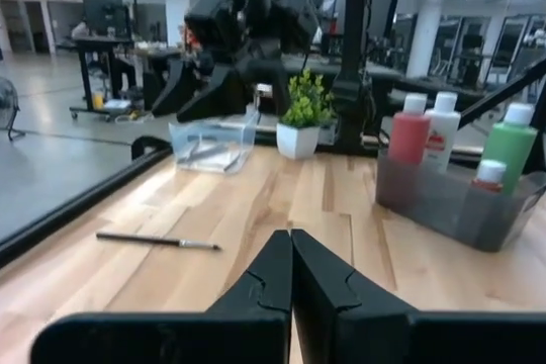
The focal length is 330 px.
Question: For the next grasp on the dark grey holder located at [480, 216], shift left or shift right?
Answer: right

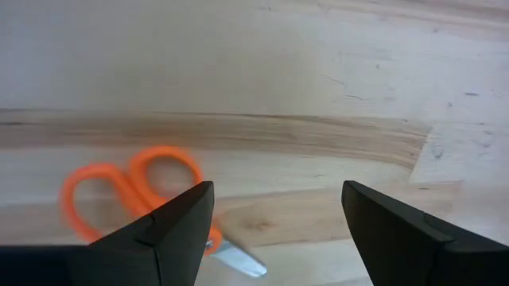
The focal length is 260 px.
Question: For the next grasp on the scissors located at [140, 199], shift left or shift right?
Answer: left

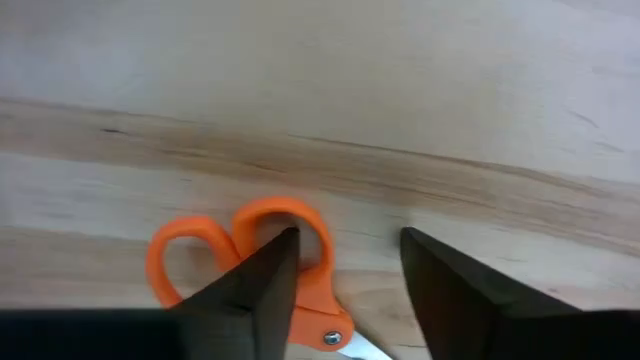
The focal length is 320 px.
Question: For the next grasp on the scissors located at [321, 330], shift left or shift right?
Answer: left

